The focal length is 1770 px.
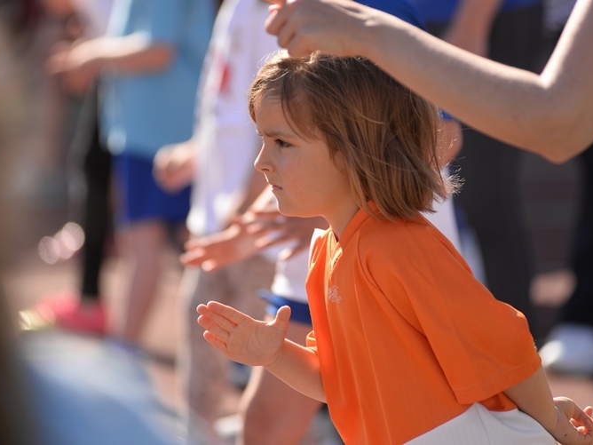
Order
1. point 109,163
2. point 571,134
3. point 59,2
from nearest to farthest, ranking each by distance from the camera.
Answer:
point 571,134, point 109,163, point 59,2

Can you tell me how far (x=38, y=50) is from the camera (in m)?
15.5

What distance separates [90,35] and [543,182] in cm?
794

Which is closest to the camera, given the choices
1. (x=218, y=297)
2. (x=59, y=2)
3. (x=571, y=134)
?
(x=571, y=134)

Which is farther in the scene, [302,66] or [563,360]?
[563,360]

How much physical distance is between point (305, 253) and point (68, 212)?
13546 millimetres

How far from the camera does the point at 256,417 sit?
4.74 m

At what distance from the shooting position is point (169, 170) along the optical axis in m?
6.30

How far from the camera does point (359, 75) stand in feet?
11.3

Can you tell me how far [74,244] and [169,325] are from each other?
3497 mm

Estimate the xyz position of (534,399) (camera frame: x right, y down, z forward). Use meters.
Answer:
(0.44, 0.32, 3.25)

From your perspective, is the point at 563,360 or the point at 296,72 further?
the point at 563,360

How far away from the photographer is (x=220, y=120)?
5.76 m

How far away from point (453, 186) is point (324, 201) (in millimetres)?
401

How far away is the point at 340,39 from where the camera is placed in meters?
3.20

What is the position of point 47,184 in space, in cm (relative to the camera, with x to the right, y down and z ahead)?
(-271, -42, 1928)

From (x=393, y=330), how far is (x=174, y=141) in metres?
4.93

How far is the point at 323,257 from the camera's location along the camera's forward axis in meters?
3.64

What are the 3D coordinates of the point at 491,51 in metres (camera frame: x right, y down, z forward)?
(0.75, -0.66, 6.79)

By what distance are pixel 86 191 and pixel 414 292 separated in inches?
280

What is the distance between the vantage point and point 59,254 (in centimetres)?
1409

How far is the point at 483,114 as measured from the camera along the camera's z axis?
10.2 feet

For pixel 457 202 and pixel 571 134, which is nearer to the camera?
pixel 571 134
